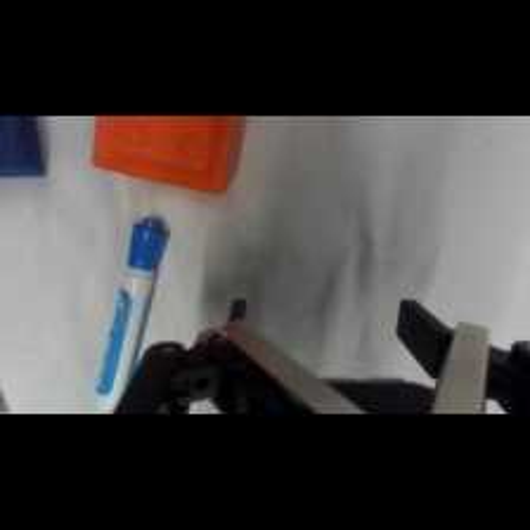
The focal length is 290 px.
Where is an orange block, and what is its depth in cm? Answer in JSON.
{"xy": [190, 152], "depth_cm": 11.8}
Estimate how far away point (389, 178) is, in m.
0.185
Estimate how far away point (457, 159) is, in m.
0.189
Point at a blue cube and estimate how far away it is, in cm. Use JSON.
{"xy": [20, 154], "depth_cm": 14.3}
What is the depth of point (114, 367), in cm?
17.3
